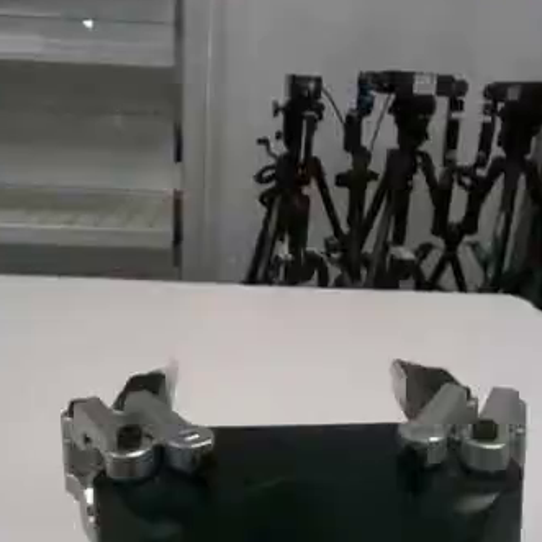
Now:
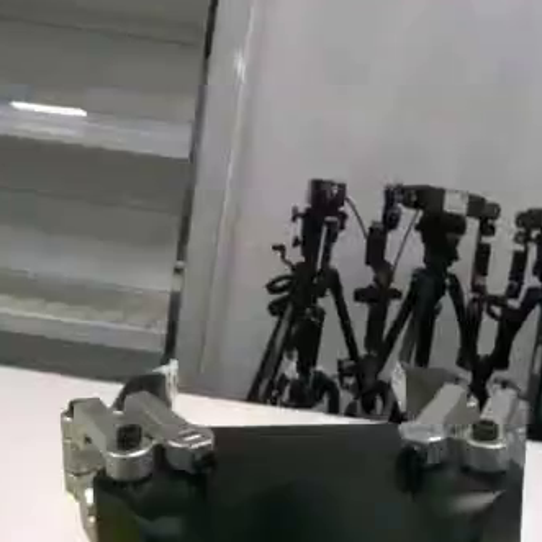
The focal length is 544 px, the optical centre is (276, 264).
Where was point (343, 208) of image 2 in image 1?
[320, 100]
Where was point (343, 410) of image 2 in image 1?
[332, 282]
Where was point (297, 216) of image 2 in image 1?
[278, 110]
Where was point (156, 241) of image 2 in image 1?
[152, 145]
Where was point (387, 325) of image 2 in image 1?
[366, 205]
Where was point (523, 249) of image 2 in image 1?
[490, 121]
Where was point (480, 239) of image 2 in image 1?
[450, 116]
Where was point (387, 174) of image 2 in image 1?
[360, 56]
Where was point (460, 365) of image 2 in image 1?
[435, 234]
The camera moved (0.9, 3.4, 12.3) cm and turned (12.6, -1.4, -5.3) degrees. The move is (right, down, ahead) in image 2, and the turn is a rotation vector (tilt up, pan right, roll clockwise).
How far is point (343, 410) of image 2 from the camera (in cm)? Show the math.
Match in image 1: (332, 282)
Lens distortion: small
Corrected for the turn = (332, 282) rotated by (-12.6, 1.4, 5.3) degrees = (340, 411)
Parallax in x = 340 - 343 = -3 px, too small to triangulate
Estimated depth ≈ 117.1 cm
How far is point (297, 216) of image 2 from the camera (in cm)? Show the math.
Match in image 1: (278, 110)
Lens distortion: small
Corrected for the turn = (278, 110) rotated by (-12.6, 1.4, 5.3) degrees = (299, 235)
Parallax in y = 235 - 216 = 19 px
Pixels from centre = 235 - 264 = -29 px
Depth = (focal length · move down - pixels from centre · move ahead) / parallax = (544 · 3.4 - (-29) · 12.3) / 19 = (1849.6 - (-356.7)) / 19 = 2206.3 / 19 = 116.1 cm
